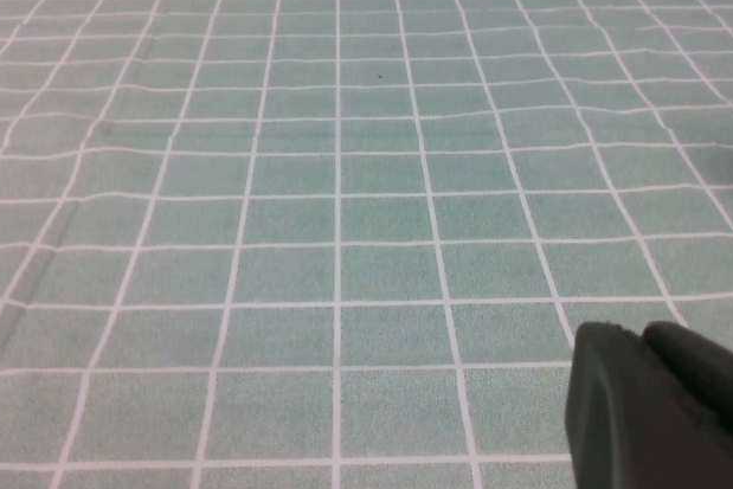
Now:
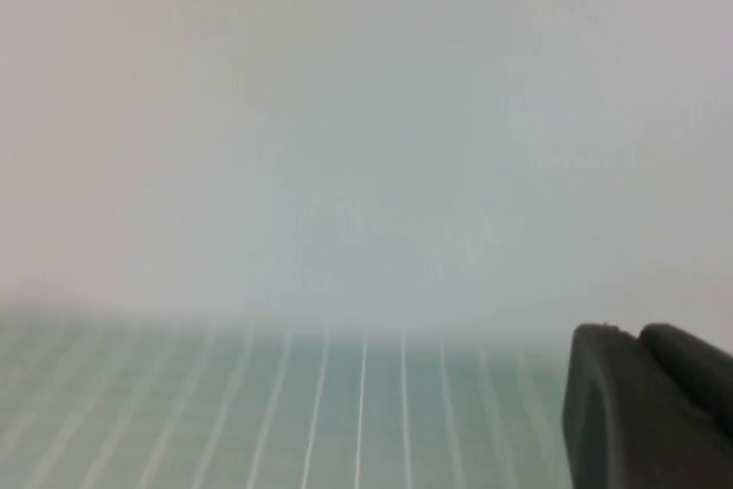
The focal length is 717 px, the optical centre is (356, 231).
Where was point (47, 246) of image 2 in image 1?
out of view
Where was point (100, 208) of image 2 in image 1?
out of view
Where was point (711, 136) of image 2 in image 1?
out of view
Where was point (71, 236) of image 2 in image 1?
out of view
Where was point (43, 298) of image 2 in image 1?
out of view
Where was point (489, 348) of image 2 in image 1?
out of view
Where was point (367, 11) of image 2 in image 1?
out of view
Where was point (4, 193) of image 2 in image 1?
out of view
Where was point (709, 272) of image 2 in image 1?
out of view
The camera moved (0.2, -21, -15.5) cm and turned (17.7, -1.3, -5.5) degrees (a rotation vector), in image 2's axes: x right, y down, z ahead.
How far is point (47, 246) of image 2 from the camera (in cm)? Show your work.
In image 1: out of view, so can't triangulate
Depth ~ 72.3 cm
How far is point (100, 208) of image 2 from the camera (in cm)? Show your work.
In image 1: out of view, so can't triangulate
Depth ~ 69.6 cm
